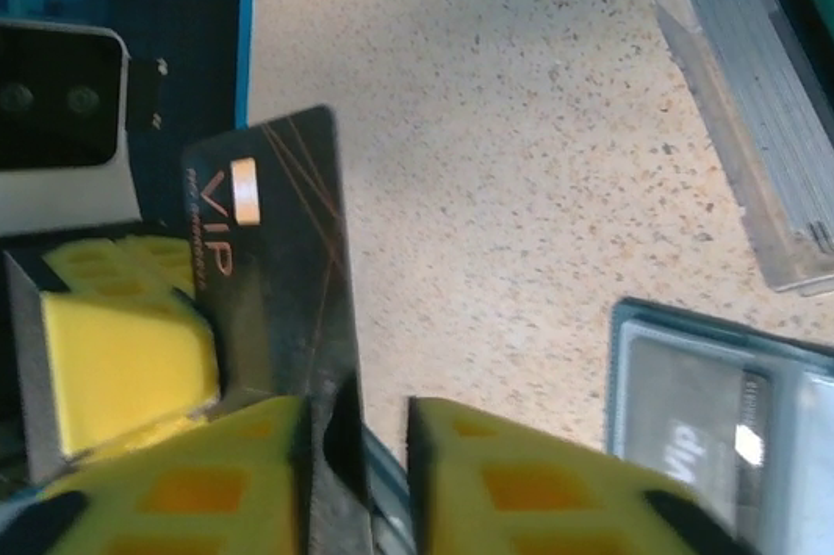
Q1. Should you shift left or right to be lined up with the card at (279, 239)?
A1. Left!

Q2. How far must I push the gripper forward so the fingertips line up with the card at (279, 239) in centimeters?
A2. The card at (279, 239) is 1.8 centimeters ahead.

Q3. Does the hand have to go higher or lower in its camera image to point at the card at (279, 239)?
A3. Up from the camera's view.

